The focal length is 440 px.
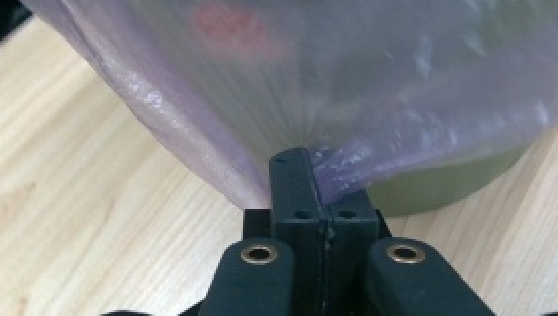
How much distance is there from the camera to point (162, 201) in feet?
0.74

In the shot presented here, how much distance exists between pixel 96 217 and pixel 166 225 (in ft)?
0.15

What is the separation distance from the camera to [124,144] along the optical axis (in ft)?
0.86

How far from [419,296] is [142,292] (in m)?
0.16

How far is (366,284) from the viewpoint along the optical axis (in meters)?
0.08

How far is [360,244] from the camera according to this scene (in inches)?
3.31

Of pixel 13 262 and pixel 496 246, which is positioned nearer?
pixel 496 246

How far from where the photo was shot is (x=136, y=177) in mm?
242

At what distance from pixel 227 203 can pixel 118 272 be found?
0.202 ft

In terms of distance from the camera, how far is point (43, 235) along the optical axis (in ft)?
0.77

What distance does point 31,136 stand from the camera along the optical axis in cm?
29.2

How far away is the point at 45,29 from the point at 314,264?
0.39 m

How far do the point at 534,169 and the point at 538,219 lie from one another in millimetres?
24

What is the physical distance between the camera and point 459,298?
63 millimetres

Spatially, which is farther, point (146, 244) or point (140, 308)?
point (146, 244)

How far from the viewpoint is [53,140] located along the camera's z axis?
28.2cm

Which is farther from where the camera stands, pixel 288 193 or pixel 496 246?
pixel 496 246

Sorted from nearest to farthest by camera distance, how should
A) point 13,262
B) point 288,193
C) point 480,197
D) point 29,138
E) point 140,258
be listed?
point 288,193
point 480,197
point 140,258
point 13,262
point 29,138

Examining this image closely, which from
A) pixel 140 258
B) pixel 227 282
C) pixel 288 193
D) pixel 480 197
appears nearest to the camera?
pixel 227 282

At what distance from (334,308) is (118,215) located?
0.564 feet

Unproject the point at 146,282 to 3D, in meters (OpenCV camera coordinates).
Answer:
(-0.061, 0.057, 0.199)

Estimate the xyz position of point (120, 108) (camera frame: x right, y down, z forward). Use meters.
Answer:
(-0.102, -0.032, 0.283)

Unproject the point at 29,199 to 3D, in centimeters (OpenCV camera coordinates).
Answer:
(-14.8, 2.5, 25.5)
